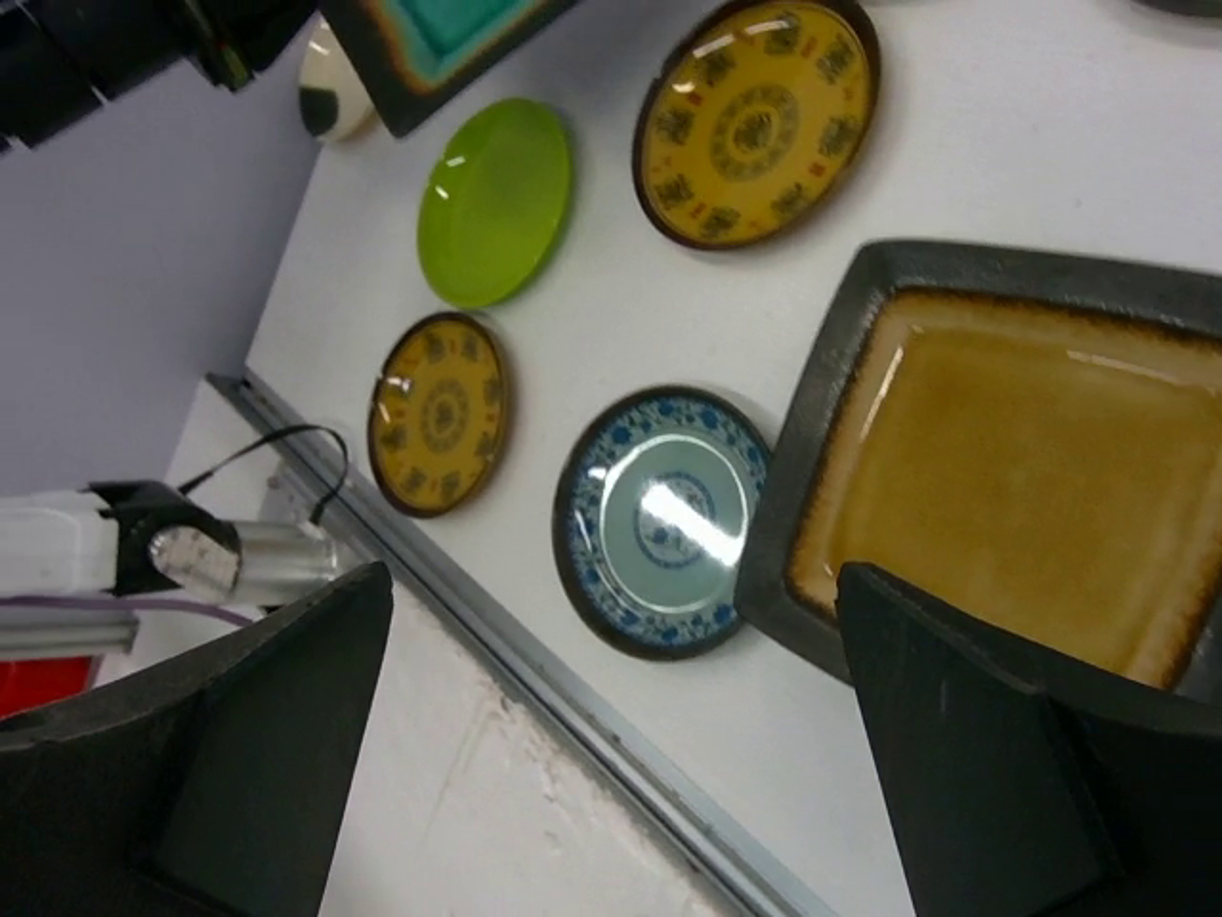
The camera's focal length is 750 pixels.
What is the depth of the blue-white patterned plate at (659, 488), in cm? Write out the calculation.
Physical span ~ 14.8 cm
Opposite edges: (632, 653), (677, 388)
Span in the image = sqrt((677 - 632)**2 + (653 - 388)**2) = 269 px
Distance from the camera = focal length * physical span / span in the image = 750 * 14.8 / 269 = 41.3 cm
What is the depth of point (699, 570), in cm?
40.4
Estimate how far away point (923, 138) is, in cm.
36.0
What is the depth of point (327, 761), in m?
0.12
